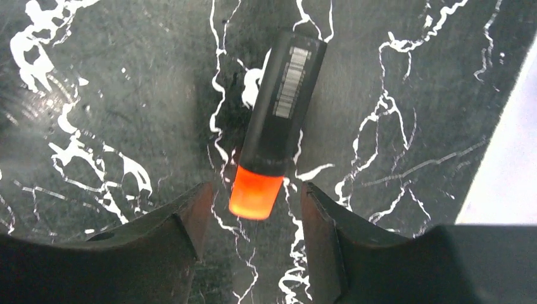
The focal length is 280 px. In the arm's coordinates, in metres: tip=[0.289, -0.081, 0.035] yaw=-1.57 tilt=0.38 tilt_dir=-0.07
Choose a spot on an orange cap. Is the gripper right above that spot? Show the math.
Orange cap: at (256, 187)
Going straight down, the gripper lands at: (254, 183)
Offset right in the picture ~ 0.000 m
Offset up in the picture ~ -0.003 m
Picture right, in the arm's axes = (cos(yaw), sin(yaw)) = (cos(-1.57), sin(-1.57)) = (0.001, -1.000)
Picture up, in the arm's axes = (-sin(yaw), cos(yaw)) = (1.000, 0.001)
Move = offset right * picture right + offset up * picture up = 0.000 * (0.001, -1.000) + (-0.003) * (1.000, 0.001) = (-0.003, 0.000) m
New position = tip + move = (0.289, -0.081) + (-0.003, 0.000) = (0.286, -0.081) m
Length of the move = sqrt((-0.003)**2 + 0.000**2) = 0.003 m
Lined up (within 0.02 m)? 0.003 < 0.02, so yes
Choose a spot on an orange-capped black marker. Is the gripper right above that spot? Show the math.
Orange-capped black marker: at (297, 53)
Going straight down, the gripper lands at: (254, 183)
Offset right in the picture ~ 0.020 m
Offset up in the picture ~ 0.068 m
Picture right, in the arm's axes = (cos(yaw), sin(yaw)) = (cos(-1.57), sin(-1.57)) = (0.001, -1.000)
Picture up, in the arm's axes = (-sin(yaw), cos(yaw)) = (1.000, 0.001)
Move = offset right * picture right + offset up * picture up = 0.020 * (0.001, -1.000) + 0.068 * (1.000, 0.001) = (0.068, -0.020) m
New position = tip + move = (0.289, -0.081) + (0.068, -0.020) = (0.357, -0.101) m
Length of the move = sqrt(0.068**2 + (-0.020)**2) = 0.071 m
Lined up (within 0.02 m)? 0.071 >= 0.02, so no
